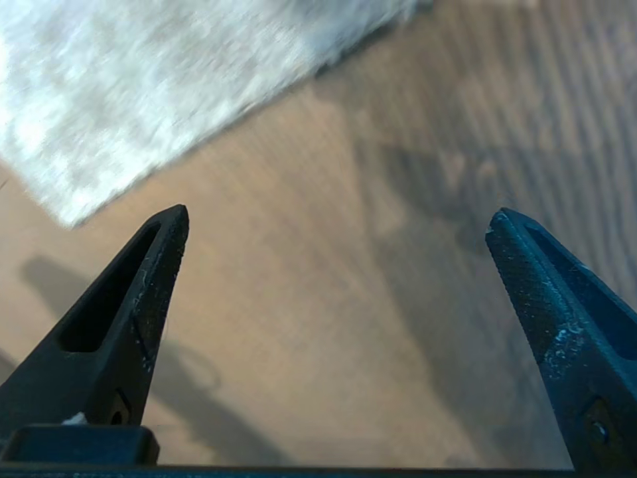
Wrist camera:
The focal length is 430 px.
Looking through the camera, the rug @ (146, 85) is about 18.9 cm away.
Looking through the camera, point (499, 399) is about 25.9 cm away.
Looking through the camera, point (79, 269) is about 35.1 cm away.
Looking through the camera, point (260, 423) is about 42.0 cm away.
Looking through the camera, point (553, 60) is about 13.8 cm away.
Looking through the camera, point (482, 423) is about 28.2 cm away.
